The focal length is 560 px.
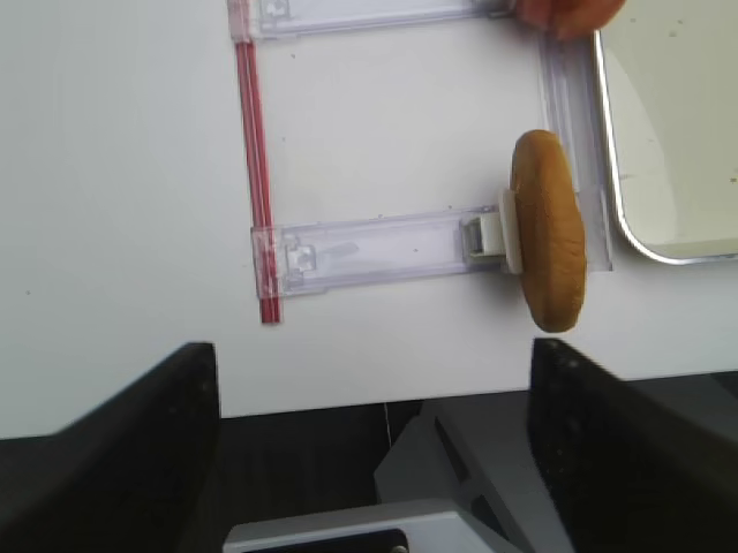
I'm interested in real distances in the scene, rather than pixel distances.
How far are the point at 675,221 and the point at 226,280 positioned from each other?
0.25 metres

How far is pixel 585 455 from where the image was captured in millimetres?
94

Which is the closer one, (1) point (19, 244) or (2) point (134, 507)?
(2) point (134, 507)

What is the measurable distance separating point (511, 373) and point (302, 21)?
22.5 centimetres

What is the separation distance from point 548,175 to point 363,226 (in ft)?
0.38

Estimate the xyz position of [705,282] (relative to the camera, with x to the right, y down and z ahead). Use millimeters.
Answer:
(182, 18, 310)

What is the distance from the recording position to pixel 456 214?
0.31m

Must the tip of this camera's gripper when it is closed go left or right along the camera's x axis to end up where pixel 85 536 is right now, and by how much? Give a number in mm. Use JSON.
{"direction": "left", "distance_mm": 35}

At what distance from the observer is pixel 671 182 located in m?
0.31

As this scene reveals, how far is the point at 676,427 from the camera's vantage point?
0.08 metres

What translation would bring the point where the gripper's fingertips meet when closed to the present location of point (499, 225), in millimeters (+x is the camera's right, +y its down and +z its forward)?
(59, -39, 142)

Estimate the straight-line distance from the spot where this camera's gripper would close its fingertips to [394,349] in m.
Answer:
0.19

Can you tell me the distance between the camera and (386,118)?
313 mm

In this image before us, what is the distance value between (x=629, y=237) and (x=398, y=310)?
123 mm

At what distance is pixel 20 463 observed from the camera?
0.07 meters

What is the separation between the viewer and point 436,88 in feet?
1.03

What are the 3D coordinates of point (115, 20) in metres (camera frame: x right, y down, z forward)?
(-0.140, -0.127, 0.314)

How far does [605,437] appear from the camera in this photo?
0.283 feet

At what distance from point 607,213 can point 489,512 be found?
42.1cm

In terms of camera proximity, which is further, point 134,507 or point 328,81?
point 328,81

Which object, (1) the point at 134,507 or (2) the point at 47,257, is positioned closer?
(1) the point at 134,507

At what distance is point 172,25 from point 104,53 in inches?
1.58

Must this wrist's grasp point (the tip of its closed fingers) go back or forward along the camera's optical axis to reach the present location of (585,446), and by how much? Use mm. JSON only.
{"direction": "back", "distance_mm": 27}

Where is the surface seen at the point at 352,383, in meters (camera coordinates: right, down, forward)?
(-0.010, 0.072, 0.306)

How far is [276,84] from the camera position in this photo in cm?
31.3
